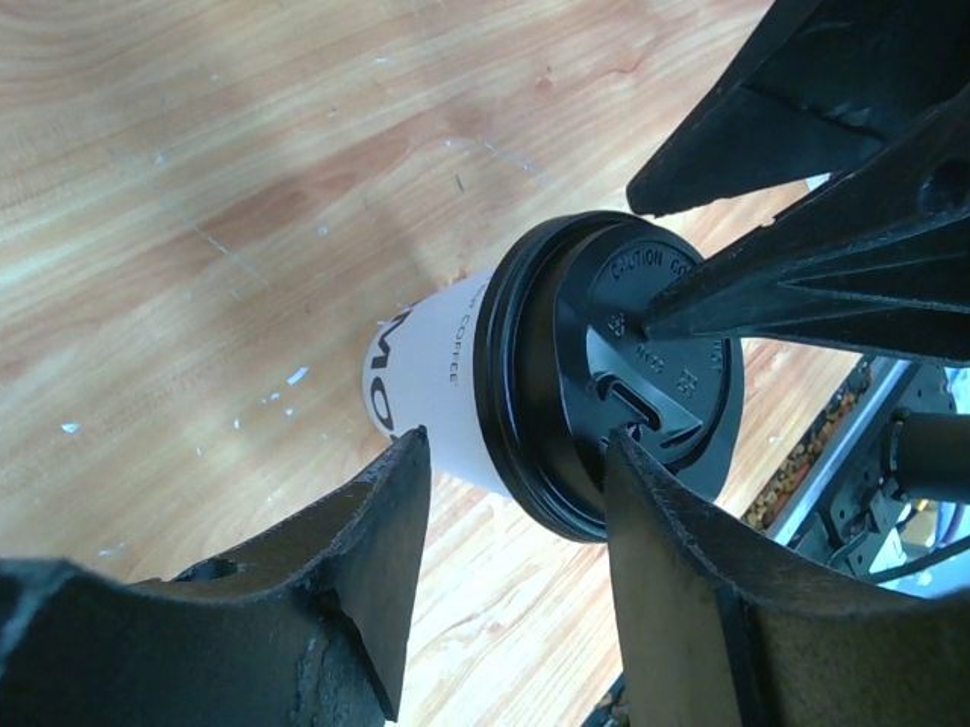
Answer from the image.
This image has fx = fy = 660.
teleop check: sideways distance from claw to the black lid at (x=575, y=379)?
right by 0.014 m
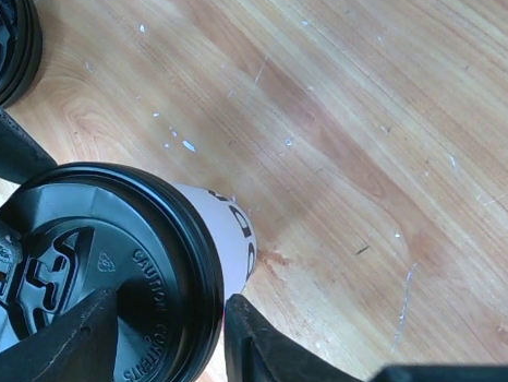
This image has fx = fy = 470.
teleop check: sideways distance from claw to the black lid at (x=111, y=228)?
left by 0.018 m
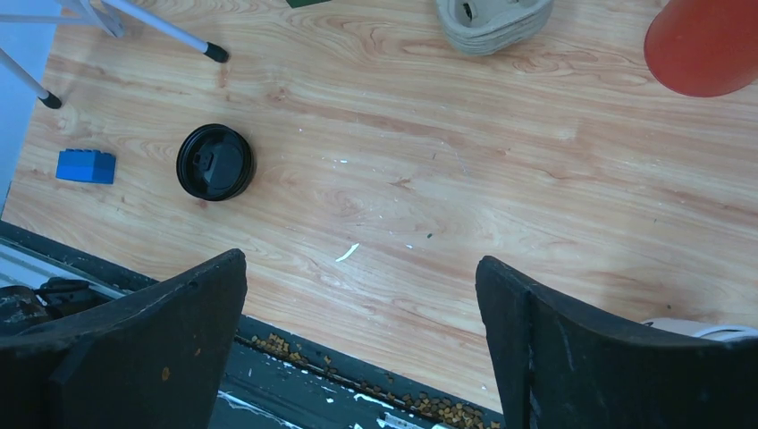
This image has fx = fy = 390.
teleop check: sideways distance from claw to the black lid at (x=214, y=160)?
left by 0.194 m
